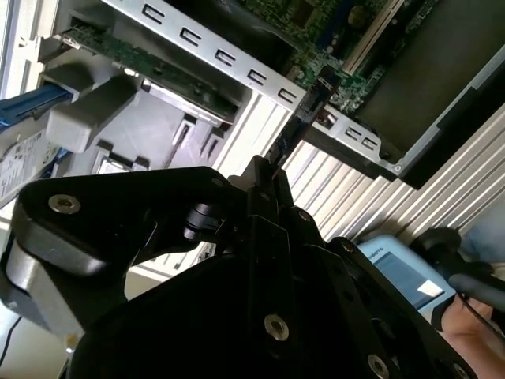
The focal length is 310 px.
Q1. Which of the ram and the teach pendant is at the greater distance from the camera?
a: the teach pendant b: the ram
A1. a

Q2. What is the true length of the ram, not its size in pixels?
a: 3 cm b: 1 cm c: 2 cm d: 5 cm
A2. d

